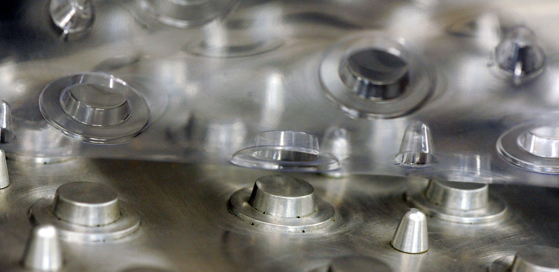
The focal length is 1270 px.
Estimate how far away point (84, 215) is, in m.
0.405
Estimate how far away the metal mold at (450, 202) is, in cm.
45.1
